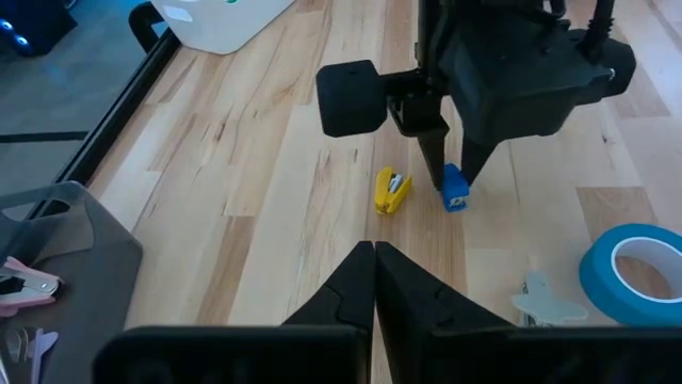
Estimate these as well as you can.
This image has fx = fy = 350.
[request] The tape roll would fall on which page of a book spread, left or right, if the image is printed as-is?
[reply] Right.
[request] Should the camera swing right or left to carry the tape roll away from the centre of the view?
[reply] Left.
